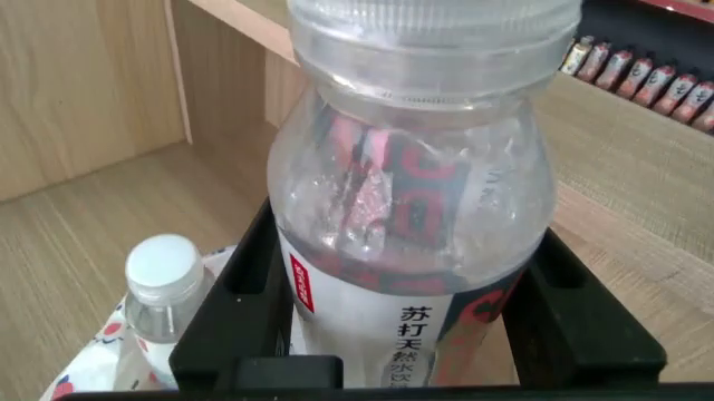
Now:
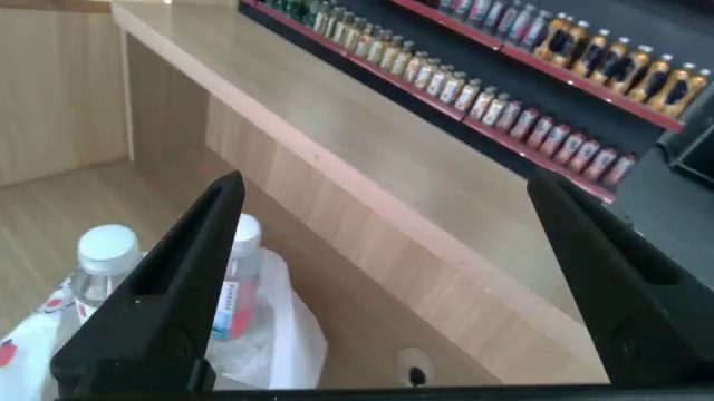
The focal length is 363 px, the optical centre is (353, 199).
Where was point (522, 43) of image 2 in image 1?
out of view
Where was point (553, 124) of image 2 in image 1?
[653, 66]
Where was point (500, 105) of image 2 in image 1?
[583, 50]
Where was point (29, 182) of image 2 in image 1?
[88, 174]
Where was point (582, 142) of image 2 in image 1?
[693, 85]
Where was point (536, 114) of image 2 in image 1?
[629, 56]
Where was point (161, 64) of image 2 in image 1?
[211, 26]
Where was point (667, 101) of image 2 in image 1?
out of view
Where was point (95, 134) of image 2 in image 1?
[149, 115]
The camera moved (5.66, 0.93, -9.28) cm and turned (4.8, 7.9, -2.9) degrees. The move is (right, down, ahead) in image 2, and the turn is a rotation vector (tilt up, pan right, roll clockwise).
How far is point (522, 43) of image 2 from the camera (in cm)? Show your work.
Match in image 1: out of view, so can't triangulate
Depth ≈ 159.8 cm
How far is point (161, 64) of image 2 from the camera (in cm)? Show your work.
Match in image 1: (211, 26)
Lens distortion: small
With the camera's turn undone = (211, 26) rotated by (-4.8, -7.9, 2.9) degrees = (165, 44)
Parallax in y = 44 - 64 = -20 px
Pixels from centre = 44 - 199 = -155 px
Depth = (focal length · move down - pixels from centre · move ahead) / parallax = (363 · 0.93 - (-155) · (-9.28)) / (-20) = (337.59 - 1438.4) / (-20) = -1100.81 / (-20) = 55.0 cm
